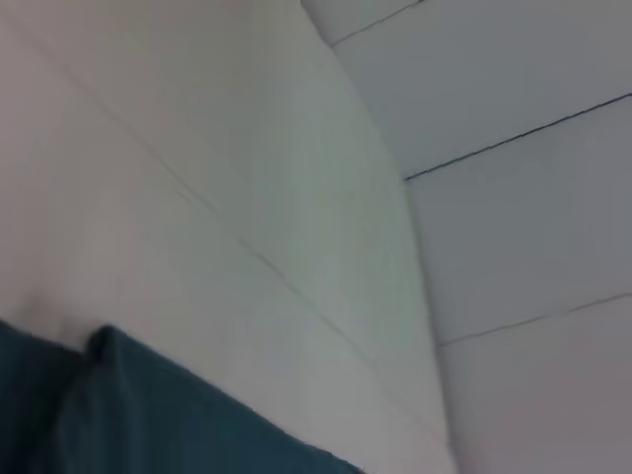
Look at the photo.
The distance between the lens and the shirt at (x=148, y=424) is 284mm.
The panelled white wall at (x=493, y=118) sits deeper in the scene than the point at (x=72, y=413), by 940mm.
Of the two, the point at (x=401, y=171) and the point at (x=547, y=280), the farther is the point at (x=401, y=171).
